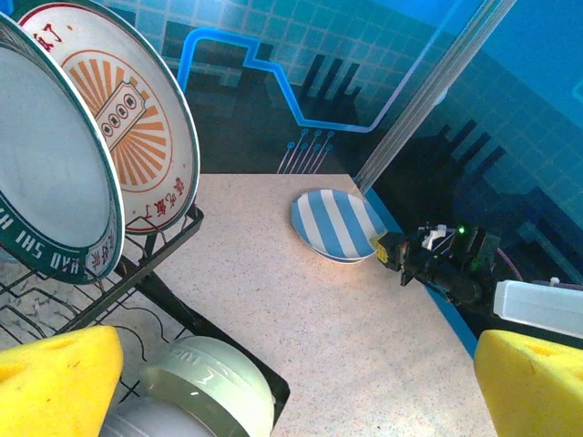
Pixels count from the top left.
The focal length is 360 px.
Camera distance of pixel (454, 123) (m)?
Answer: About 0.783 m
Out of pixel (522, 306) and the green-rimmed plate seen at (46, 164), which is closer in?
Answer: The green-rimmed plate seen at (46, 164)
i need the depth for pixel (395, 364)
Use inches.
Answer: About 24.7 in
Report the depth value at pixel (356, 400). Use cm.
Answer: About 55.5 cm
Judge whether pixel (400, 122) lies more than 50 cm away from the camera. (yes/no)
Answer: Yes
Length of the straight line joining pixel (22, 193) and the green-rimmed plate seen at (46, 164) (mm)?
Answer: About 57 mm
